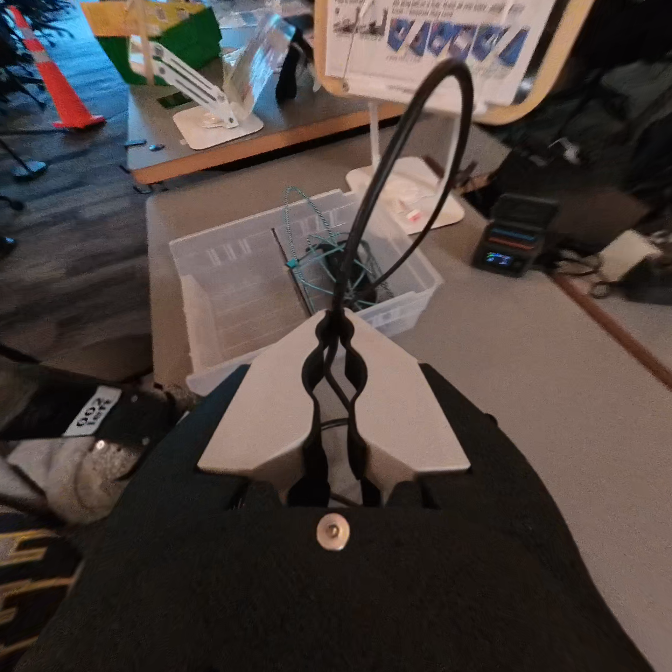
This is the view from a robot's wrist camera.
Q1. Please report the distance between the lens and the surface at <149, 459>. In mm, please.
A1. ~67 millimetres

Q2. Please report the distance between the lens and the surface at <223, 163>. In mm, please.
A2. ~663 millimetres

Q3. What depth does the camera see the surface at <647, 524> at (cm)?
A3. ~26.6 centimetres

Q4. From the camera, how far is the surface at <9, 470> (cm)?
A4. ~28.7 centimetres

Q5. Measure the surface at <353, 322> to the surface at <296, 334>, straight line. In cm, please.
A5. ~2.4 centimetres

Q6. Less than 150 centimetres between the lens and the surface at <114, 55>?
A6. Yes

